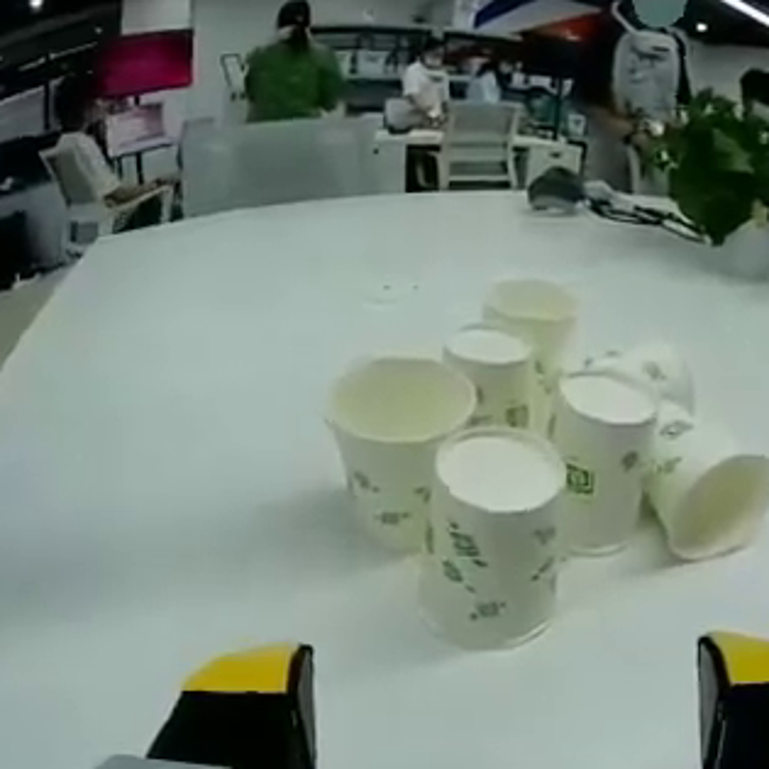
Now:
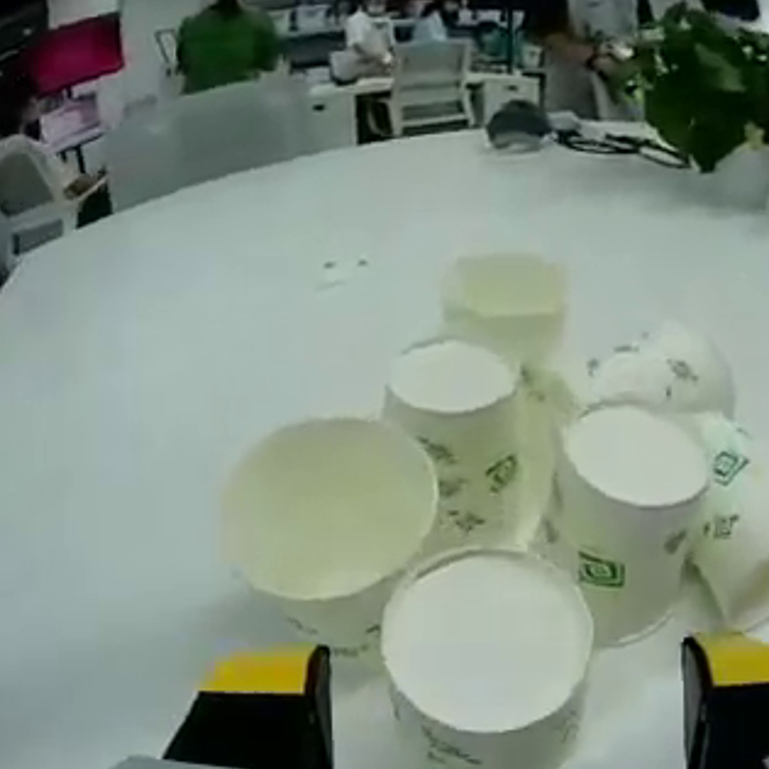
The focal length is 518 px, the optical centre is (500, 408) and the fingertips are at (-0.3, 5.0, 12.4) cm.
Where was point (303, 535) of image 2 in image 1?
[381, 414]
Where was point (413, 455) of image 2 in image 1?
[459, 380]
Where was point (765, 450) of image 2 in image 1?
[710, 427]
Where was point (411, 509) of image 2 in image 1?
[454, 407]
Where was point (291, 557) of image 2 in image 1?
[372, 424]
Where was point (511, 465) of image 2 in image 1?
[523, 413]
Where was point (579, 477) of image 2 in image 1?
[566, 404]
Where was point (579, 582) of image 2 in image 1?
[563, 469]
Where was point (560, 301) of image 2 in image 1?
[569, 314]
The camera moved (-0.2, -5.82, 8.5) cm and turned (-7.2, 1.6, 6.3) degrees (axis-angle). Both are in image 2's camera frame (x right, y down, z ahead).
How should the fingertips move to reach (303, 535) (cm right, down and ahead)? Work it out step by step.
In image 1: (381, 414)
Lens distortion: large, but it has little effect on this depth
Without the rotation = (381, 414) rotated by (7.2, -1.6, -6.3) degrees = (363, 363)
Disparity in y = 363 - 535 = -172 px
Pixels from centre = 363 - 408 = -45 px
Depth = (focal length * move down - pixels from centre * move ahead) / disparity = (518 * (-5.82) - (-45) * 8.5) / (-172) = (-3014.76 - (-382.5)) / (-172) = -2632.26 / (-172) = 15.3 cm
Right of the camera ~ -6.3 cm
Down from the camera ~ 4.0 cm
From the fingertips = (right, down, depth) - fingertips = (-6.3, 4.0, 15.3) - (-0.3, 5.0, 12.4) = (-6.0, -1.0, 2.9) cm
Between the fingers? no
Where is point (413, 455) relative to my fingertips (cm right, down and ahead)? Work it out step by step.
In image 1: (459, 380)
Lens distortion: small
Without the rotation = (459, 380) rotated by (7.2, -1.6, -6.3) degrees = (437, 319)
Disparity in y = 319 - 455 = -136 px
Pixels from centre = 319 - 408 = -89 px
Depth = (focal length * move down - pixels from centre * move ahead) / disparity = (518 * (-5.82) - (-89) * 8.5) / (-136) = (-3014.76 - (-756.5)) / (-136) = -2258.26 / (-136) = 16.6 cm
Right of the camera = (x - centre x) * depth / focal length = (413 - 500) * 16.6 / 518 = -2.8 cm
Down from the camera = (y - centre y) * depth / focal length = (455 - 408) * 16.6 / 518 = 1.5 cm
From the fingertips = (right, down, depth) - fingertips = (-2.8, 1.5, 16.6) - (-0.3, 5.0, 12.4) = (-2.5, -3.5, 4.2) cm
Between the fingers? no
